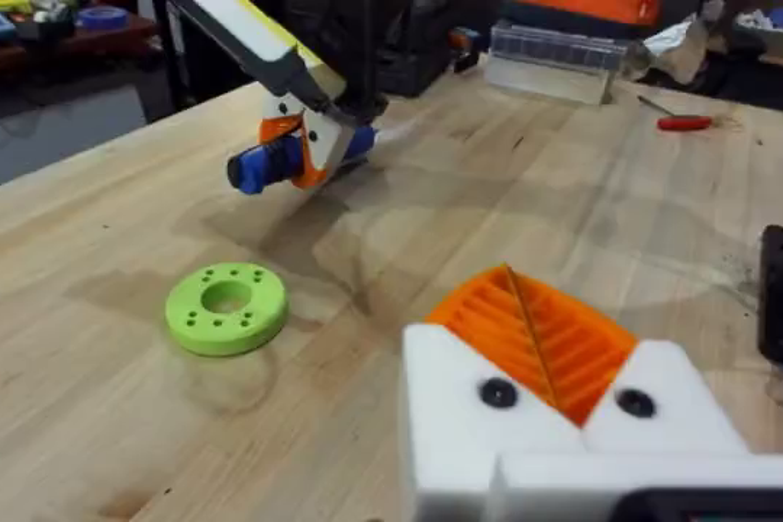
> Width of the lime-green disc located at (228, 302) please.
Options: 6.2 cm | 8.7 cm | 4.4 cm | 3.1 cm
8.7 cm
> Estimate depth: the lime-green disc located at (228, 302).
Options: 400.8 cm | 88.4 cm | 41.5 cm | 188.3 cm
41.5 cm
